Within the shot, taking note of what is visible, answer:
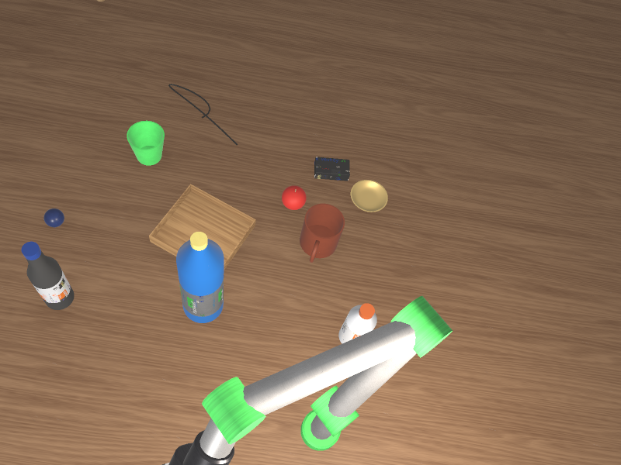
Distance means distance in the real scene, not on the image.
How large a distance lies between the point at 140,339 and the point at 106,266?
0.629 ft

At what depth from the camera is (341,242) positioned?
1.455 meters

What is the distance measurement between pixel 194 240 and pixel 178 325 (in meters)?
0.317

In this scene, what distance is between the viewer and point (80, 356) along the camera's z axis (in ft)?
4.091

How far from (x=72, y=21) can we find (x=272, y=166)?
715 millimetres

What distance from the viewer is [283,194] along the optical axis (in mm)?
1448

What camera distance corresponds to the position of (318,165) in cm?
151.8

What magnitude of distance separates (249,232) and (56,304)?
446mm

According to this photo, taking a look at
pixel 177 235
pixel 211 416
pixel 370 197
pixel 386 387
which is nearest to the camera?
pixel 211 416

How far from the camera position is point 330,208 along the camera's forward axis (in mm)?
1392

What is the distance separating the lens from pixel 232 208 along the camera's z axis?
1430 millimetres

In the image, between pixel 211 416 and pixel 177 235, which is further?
pixel 177 235

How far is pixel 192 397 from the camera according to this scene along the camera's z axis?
4.061 ft

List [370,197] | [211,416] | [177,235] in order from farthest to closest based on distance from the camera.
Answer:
[370,197] → [177,235] → [211,416]

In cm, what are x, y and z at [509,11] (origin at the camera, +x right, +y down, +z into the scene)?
(63.6, -70.8, 193.5)

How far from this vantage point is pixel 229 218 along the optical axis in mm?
1443

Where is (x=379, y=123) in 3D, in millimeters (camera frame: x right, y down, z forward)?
(189, -296, 1645)

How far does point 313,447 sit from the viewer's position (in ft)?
3.941

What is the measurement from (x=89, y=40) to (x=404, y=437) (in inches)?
51.22

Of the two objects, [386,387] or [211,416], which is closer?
[211,416]

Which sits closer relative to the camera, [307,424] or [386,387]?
[307,424]

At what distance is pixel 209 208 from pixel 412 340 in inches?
29.38

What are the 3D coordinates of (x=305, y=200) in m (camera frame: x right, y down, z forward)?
(-0.012, -0.077, 1.456)
